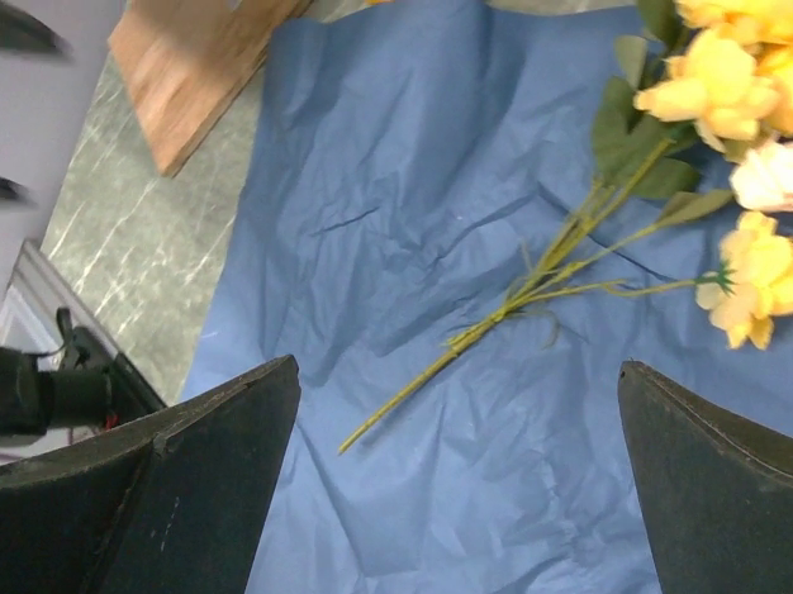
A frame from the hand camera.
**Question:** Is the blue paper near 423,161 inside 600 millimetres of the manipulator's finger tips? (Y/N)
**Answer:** Y.

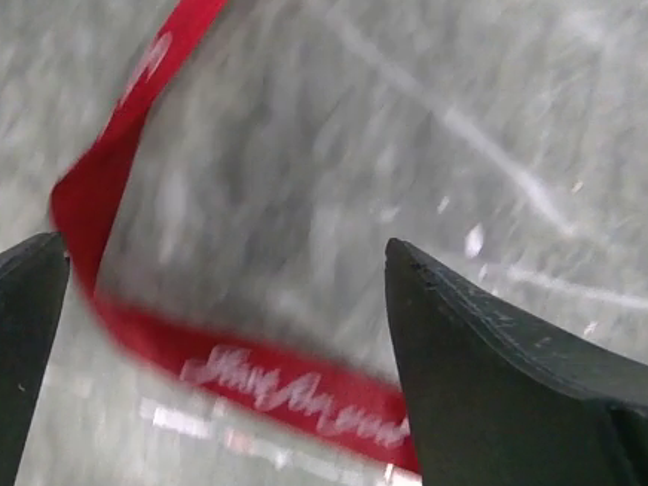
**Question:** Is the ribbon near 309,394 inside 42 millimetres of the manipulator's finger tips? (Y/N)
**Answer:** N.

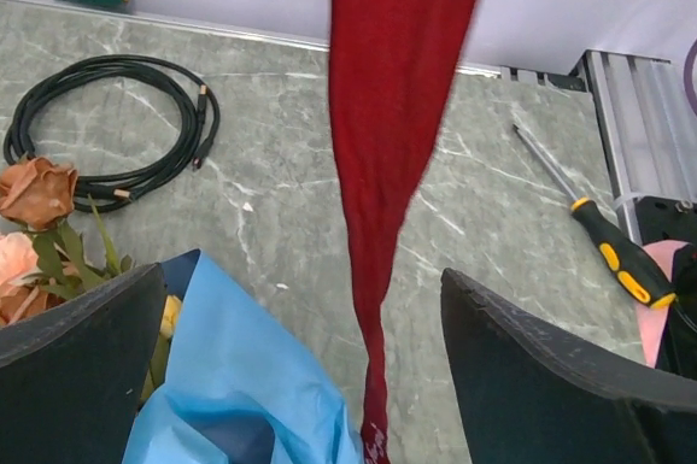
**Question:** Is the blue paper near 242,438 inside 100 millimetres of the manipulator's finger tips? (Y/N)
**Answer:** N.

